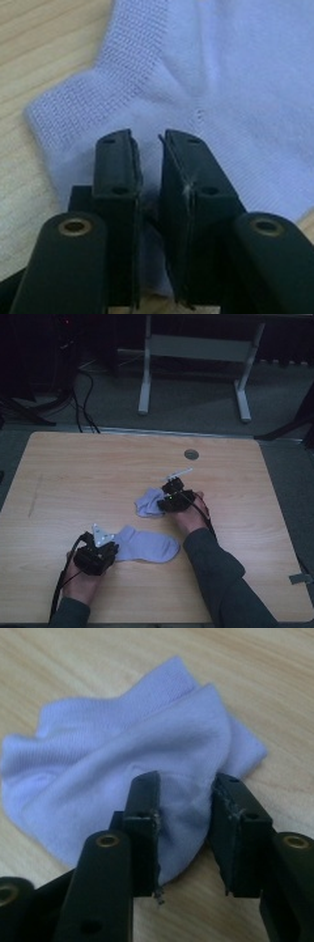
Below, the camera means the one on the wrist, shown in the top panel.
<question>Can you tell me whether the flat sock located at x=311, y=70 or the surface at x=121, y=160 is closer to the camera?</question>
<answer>surface at x=121, y=160</answer>
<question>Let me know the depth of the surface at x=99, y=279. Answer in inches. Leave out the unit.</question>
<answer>2.2</answer>
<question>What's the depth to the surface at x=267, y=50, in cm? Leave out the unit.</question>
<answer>13.8</answer>
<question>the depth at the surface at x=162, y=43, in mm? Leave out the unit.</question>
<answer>107</answer>
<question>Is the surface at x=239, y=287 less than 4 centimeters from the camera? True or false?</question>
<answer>False.</answer>
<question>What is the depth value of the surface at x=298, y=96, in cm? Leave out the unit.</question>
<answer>12.7</answer>
